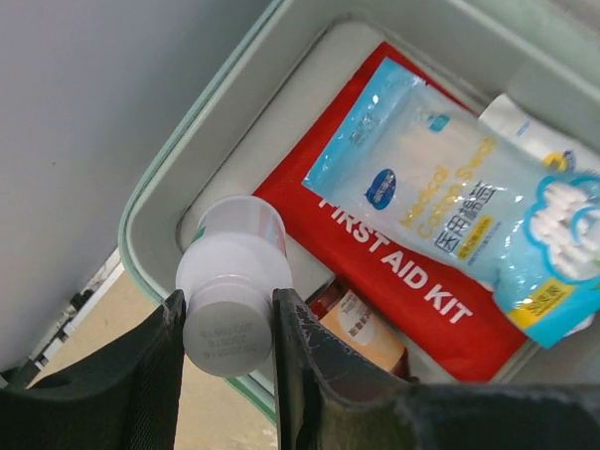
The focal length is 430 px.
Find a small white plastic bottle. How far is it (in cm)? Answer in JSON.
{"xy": [231, 273], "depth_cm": 14.3}
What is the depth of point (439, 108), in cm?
25.2
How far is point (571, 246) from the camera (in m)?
0.21
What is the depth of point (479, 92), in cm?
26.7
